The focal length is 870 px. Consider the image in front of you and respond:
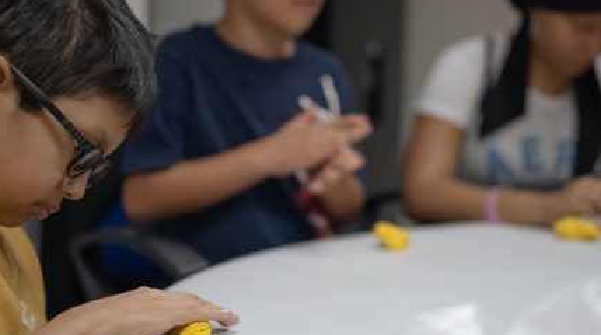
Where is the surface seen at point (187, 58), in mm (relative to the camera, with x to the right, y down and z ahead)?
(-191, -184, 1479)

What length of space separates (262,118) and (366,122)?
26 cm

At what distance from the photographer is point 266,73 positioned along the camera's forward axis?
152 centimetres

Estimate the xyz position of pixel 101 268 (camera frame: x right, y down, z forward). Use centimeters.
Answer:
(-31, 16, 140)

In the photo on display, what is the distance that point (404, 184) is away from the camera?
1661mm

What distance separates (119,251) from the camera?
4.57 ft

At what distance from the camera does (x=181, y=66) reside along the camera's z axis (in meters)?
1.47

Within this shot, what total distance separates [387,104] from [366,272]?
190cm

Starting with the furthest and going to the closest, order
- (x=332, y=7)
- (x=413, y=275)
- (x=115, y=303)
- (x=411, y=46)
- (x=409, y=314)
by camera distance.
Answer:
(x=411, y=46), (x=332, y=7), (x=413, y=275), (x=409, y=314), (x=115, y=303)

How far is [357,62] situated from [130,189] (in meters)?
1.37

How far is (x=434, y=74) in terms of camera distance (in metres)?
1.70

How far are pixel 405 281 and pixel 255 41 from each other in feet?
2.14

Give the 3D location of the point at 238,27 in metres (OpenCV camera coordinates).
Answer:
(-0.11, -0.24, 1.53)

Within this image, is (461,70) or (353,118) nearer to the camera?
(353,118)

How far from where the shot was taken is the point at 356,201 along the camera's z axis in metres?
1.56

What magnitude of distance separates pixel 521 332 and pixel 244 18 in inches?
44.5

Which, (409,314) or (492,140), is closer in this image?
(409,314)

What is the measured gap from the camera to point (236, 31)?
1.53 metres

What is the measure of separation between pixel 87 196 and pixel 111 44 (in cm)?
71

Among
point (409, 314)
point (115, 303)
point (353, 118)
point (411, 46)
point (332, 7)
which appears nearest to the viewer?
point (115, 303)

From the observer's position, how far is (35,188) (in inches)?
29.7

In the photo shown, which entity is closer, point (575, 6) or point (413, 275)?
point (413, 275)

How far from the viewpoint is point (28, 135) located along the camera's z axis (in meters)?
0.73
